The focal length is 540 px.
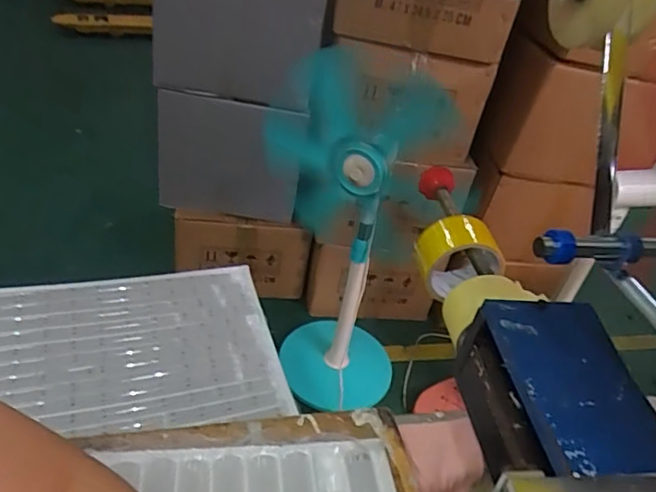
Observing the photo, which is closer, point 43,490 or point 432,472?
point 43,490

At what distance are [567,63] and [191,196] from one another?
0.930m

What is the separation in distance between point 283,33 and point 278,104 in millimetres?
158

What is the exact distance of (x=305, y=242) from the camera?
1352mm

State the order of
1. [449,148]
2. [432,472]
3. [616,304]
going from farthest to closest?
1. [616,304]
2. [449,148]
3. [432,472]

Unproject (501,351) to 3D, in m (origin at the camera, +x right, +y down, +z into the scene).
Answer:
(0.136, 0.083, 0.422)

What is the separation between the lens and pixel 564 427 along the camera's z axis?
0.360 metres

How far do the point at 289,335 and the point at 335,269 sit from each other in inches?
8.37

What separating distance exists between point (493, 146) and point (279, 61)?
508 millimetres

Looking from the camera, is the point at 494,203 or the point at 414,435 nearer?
the point at 414,435

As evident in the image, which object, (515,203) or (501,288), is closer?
(501,288)

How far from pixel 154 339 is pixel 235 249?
0.573 m

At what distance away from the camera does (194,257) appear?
4.514ft

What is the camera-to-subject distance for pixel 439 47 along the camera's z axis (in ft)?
3.581

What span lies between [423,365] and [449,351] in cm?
8.7

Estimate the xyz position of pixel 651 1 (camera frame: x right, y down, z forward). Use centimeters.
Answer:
(20.9, -15.8, 34.9)

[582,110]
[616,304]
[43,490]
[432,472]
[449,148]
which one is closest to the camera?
[43,490]

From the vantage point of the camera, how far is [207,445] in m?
0.439

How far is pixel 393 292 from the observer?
1440 mm

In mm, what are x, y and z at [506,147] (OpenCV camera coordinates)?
(398, -220, 1207)

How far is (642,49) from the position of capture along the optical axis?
1.008 metres

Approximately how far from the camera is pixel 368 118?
1.235 meters

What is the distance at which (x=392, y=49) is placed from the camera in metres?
1.119
